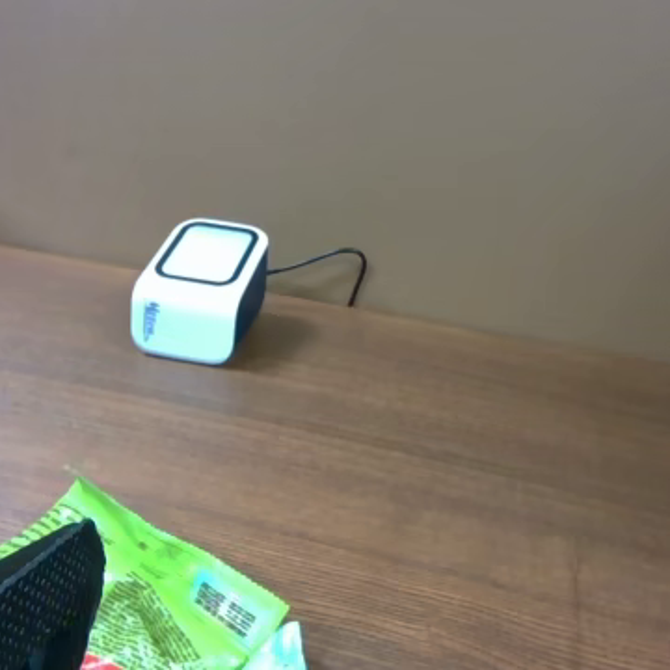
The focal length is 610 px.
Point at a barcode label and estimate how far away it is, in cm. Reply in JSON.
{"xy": [222, 605], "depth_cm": 26.4}
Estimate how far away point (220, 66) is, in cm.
56.9
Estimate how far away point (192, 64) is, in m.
0.57
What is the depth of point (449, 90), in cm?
54.3
